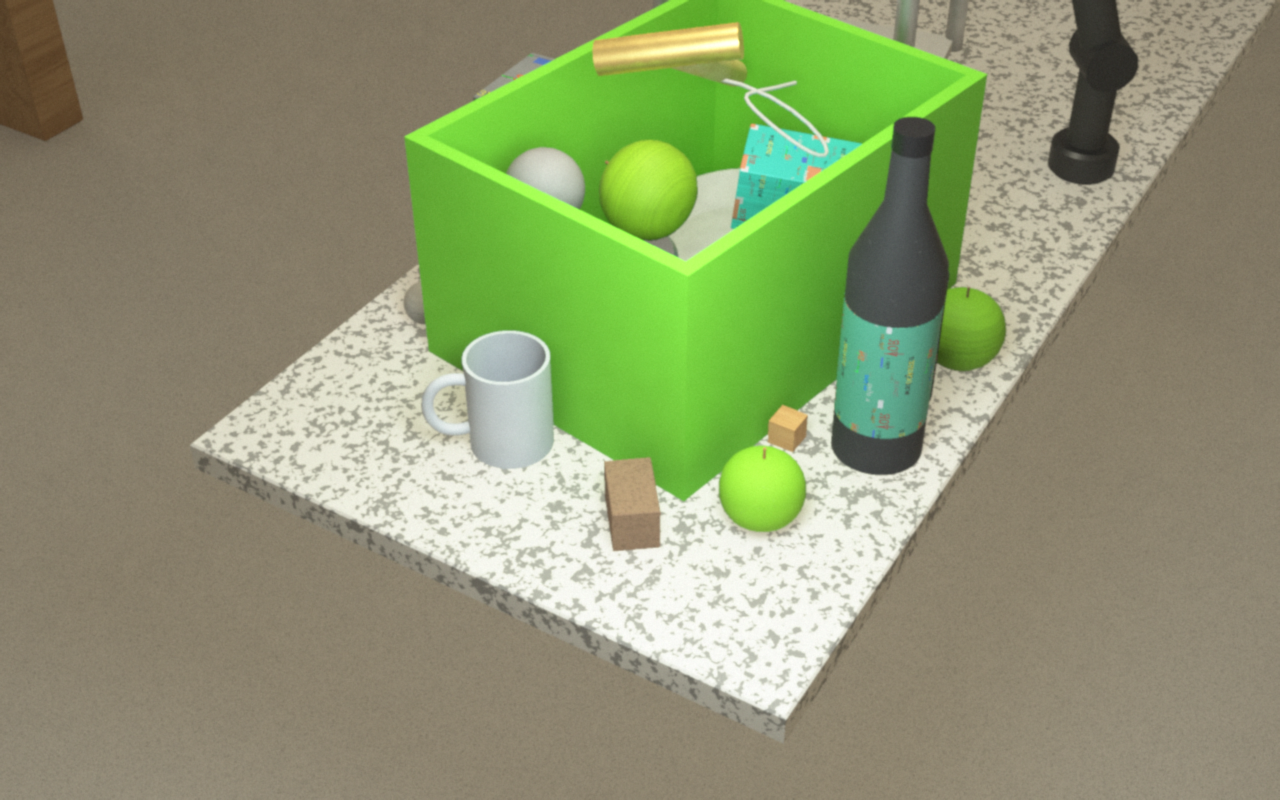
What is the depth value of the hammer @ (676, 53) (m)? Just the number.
1.17
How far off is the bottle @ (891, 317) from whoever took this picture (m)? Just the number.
1.19
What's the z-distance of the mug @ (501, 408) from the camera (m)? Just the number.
1.26
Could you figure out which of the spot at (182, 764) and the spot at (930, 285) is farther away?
spot at (182, 764)
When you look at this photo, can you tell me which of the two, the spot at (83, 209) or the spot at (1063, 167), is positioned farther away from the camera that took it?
spot at (83, 209)
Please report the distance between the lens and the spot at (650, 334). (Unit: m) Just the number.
1.19
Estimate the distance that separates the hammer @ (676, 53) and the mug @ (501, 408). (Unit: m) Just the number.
0.31
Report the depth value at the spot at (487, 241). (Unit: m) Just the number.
1.27
